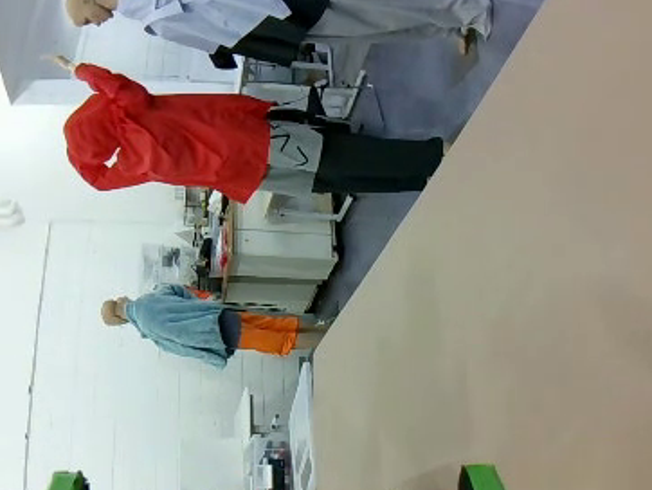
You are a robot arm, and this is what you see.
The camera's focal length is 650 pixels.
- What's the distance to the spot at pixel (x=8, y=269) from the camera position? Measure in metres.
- 4.732 m
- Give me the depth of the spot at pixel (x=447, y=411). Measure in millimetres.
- 670 mm
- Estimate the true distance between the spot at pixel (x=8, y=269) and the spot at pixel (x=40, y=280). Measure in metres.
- 0.280 m
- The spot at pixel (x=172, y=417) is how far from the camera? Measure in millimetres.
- 4760 mm
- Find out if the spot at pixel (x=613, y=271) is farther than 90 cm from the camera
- No
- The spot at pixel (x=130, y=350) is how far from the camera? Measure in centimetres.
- 487.4 cm
